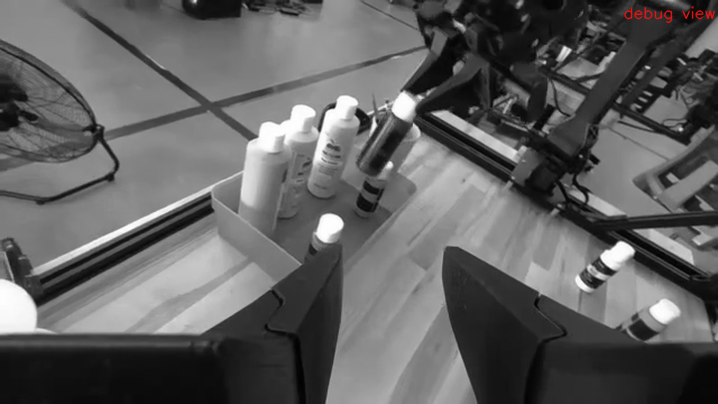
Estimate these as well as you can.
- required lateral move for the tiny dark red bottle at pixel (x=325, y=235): left
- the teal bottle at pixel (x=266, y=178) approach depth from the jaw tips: 293 mm
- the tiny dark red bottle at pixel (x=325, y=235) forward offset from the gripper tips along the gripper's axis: 269 mm
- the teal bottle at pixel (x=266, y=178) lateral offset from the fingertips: 117 mm left
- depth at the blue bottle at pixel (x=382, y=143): 397 mm
